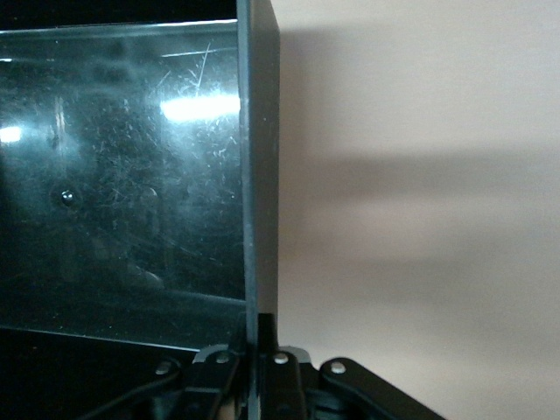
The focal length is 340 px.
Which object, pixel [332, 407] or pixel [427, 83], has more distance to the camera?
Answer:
pixel [427, 83]
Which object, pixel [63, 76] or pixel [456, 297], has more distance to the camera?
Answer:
pixel [456, 297]
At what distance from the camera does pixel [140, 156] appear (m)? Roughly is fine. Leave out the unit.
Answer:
0.21
